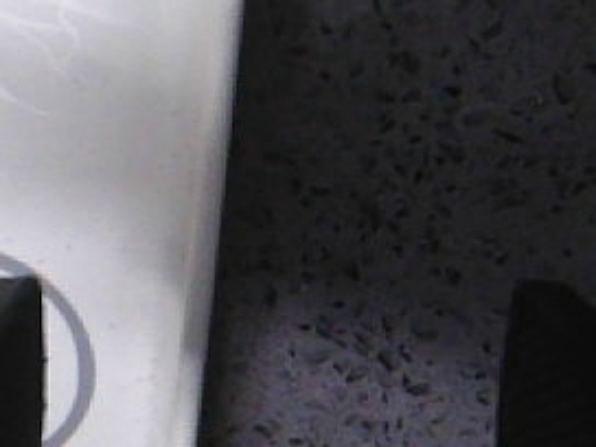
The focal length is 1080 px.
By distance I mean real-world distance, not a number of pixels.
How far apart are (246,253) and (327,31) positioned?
0.035 metres

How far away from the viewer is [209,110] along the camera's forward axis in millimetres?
153

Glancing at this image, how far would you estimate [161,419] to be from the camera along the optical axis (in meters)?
0.170

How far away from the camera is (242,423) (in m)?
0.170

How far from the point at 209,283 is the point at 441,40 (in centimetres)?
4.9

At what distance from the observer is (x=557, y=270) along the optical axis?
0.156 meters

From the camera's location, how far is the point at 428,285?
16.0cm

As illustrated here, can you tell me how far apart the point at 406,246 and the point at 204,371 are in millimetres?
36

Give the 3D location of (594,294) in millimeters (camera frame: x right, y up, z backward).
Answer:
(42, -10, -156)

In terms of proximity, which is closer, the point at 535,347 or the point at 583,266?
the point at 535,347

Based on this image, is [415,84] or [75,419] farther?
[75,419]

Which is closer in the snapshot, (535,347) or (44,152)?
(535,347)

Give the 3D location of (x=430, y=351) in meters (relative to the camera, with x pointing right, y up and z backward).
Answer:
(0.019, -0.019, -0.164)

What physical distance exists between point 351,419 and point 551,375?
0.068 metres

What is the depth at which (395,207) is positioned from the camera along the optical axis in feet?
0.511

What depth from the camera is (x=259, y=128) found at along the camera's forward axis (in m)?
0.153

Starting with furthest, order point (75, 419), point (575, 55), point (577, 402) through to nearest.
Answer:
point (75, 419)
point (575, 55)
point (577, 402)

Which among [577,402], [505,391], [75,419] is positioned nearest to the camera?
[577,402]

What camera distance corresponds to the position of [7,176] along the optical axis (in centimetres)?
16.2

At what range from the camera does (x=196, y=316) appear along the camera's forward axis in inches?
6.45

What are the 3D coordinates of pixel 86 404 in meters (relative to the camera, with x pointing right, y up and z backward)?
(-0.033, -0.028, -0.172)

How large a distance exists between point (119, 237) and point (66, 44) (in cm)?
3.0
